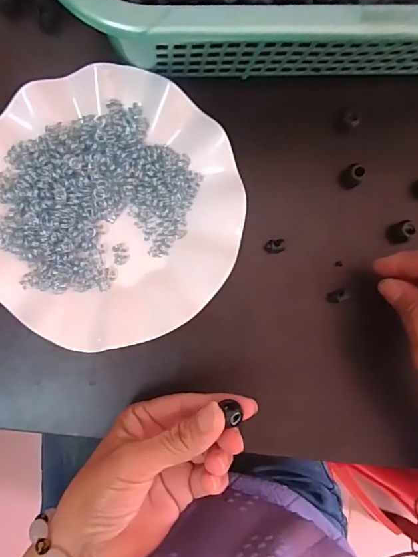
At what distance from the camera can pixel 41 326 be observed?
0.269m

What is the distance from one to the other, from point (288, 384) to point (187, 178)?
0.171 metres

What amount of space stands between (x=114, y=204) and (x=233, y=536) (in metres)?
0.247

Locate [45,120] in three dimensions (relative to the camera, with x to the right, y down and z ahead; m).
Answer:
(-0.116, -0.109, 0.293)

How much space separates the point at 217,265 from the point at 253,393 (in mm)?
102

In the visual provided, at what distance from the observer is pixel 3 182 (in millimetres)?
280

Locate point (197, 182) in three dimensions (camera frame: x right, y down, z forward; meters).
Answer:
(-0.010, -0.067, 0.301)

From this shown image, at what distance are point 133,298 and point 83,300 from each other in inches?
1.37

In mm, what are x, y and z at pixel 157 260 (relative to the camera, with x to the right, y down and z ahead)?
(-38, -12, 299)

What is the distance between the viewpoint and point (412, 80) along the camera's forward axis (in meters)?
0.328

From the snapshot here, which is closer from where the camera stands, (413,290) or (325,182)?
(413,290)

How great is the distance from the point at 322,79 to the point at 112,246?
192 mm

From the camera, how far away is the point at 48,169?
0.282m

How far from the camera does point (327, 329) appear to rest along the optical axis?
0.325 metres

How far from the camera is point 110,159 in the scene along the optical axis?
29.3 centimetres

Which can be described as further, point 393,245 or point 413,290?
point 393,245

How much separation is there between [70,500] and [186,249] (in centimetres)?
17.7

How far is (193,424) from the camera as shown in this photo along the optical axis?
225mm

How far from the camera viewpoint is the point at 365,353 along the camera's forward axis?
339 mm

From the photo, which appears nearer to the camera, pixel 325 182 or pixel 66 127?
pixel 66 127

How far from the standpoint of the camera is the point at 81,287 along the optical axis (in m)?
0.287
